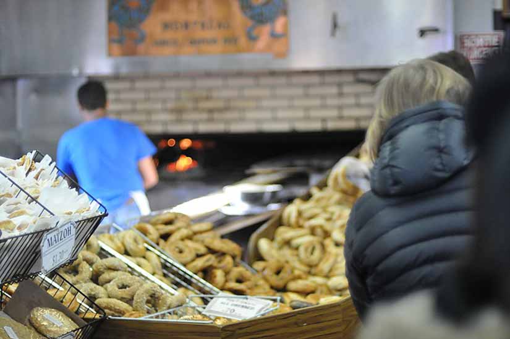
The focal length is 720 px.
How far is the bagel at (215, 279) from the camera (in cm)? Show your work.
Opposite edges: (217, 268), (218, 288)
Physical size ≈ 9.7 cm
Apparent size = √((218 - 217)² + (288 - 268)²) = 20 px
Distance = focal length × physical size / apparent size = 720 × 9.7 / 20 = 349.2 cm
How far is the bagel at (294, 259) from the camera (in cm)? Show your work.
Opposite edges: (280, 250), (309, 270)
Physical size ≈ 20.3 cm
Apparent size = √((309 - 280)² + (270 - 250)²) = 35 px
Distance = focal length × physical size / apparent size = 720 × 20.3 / 35 = 417.6 cm
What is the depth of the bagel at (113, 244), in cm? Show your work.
Opposite edges: (97, 235), (124, 252)
Physical size ≈ 14.5 cm
Apparent size = √((124 - 97)² + (252 - 235)²) = 32 px
Distance = focal length × physical size / apparent size = 720 × 14.5 / 32 = 326.2 cm
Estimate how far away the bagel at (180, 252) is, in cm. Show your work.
Opposite edges: (167, 243), (191, 261)
Physical size ≈ 14.8 cm
Apparent size = √((191 - 167)² + (261 - 243)²) = 30 px
Distance = focal length × physical size / apparent size = 720 × 14.8 / 30 = 355.2 cm
